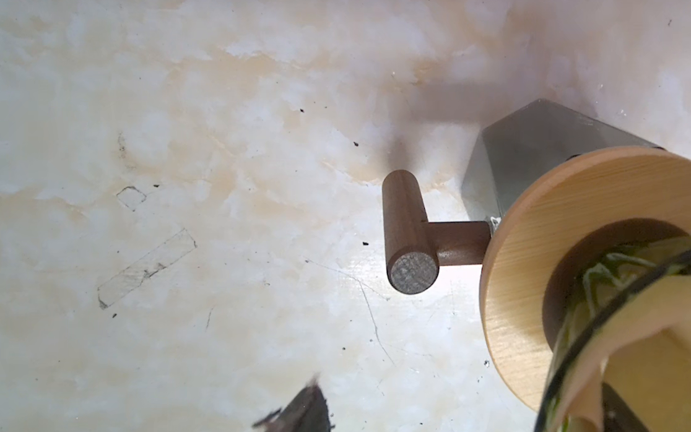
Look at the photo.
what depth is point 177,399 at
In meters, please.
~0.307m
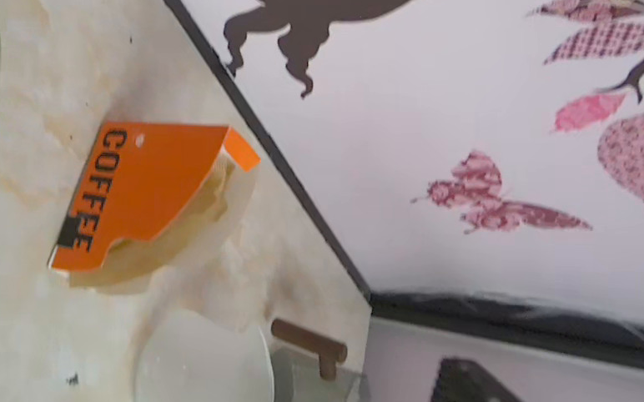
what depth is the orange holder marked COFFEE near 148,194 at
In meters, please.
~0.369m
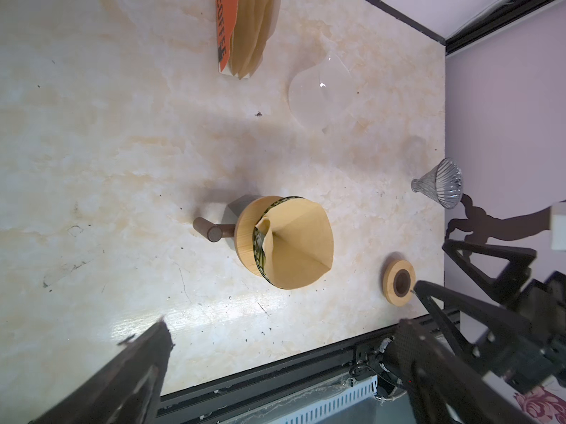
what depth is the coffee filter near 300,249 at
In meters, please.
~0.301m
